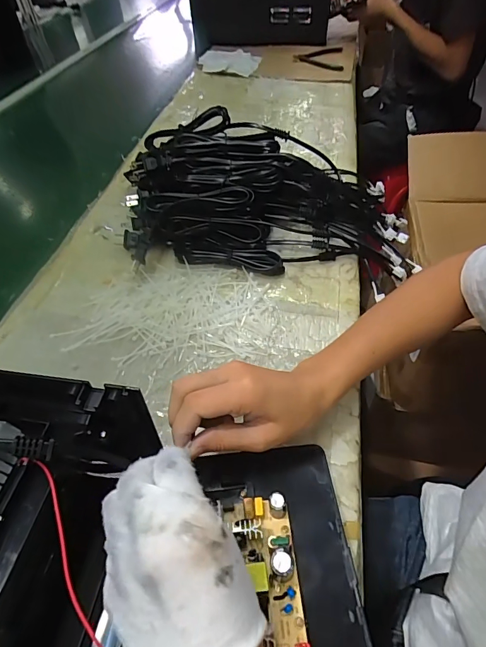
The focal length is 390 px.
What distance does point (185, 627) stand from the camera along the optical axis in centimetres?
17.9

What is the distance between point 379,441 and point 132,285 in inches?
25.58

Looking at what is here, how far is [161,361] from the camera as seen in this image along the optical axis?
419 millimetres

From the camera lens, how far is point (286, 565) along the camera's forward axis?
25.2 centimetres

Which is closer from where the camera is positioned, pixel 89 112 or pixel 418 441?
pixel 418 441

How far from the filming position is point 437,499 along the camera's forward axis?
0.432m

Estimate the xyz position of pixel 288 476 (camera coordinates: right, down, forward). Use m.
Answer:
(0.039, 0.130, 0.329)

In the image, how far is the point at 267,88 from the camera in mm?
928

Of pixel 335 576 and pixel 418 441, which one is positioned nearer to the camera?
pixel 335 576

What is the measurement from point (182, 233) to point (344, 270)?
0.728 ft

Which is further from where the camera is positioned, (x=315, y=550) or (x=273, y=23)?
(x=273, y=23)

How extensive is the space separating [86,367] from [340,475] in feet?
0.923

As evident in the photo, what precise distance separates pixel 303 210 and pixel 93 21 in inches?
98.98

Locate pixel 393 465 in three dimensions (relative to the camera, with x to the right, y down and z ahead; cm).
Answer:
(34.2, 32.3, 88.0)

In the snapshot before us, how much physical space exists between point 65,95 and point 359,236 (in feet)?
4.343

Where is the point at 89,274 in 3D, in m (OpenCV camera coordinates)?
(-0.204, -0.065, 0.515)

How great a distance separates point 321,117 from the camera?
802mm

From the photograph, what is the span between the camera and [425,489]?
452mm

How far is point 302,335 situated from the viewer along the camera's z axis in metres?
0.437

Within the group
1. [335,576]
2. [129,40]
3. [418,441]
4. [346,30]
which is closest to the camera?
[335,576]

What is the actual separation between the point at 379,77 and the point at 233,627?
7.021 feet

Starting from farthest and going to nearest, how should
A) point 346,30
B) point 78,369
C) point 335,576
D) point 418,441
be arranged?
1. point 346,30
2. point 418,441
3. point 78,369
4. point 335,576

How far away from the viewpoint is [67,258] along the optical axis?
21.17 inches
